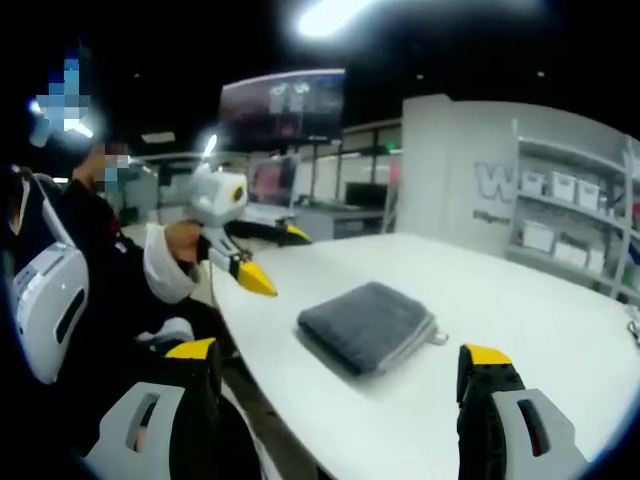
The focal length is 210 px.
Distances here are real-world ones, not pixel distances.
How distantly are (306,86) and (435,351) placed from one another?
0.966 metres

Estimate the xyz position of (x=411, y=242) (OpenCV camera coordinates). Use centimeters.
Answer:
(42.6, -3.8, 111.1)

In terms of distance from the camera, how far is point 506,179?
1878 mm

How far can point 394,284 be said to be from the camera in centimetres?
55.6

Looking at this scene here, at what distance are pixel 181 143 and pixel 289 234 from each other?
5638mm

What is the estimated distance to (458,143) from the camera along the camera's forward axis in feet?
7.388

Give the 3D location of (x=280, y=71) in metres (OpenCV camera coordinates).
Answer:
(-0.236, -0.786, 0.666)

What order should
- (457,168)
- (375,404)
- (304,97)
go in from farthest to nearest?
(457,168)
(304,97)
(375,404)

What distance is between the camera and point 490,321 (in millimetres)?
364

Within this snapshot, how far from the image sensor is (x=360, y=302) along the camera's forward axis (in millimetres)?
360

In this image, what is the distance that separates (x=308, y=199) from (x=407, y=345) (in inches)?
114.57

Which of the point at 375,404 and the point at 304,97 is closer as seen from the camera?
the point at 375,404

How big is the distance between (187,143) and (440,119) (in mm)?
5386

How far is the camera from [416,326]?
30.4 centimetres

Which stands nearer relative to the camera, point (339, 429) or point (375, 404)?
point (339, 429)

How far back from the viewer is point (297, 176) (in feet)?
2.583

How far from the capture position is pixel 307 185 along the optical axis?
17.666 feet
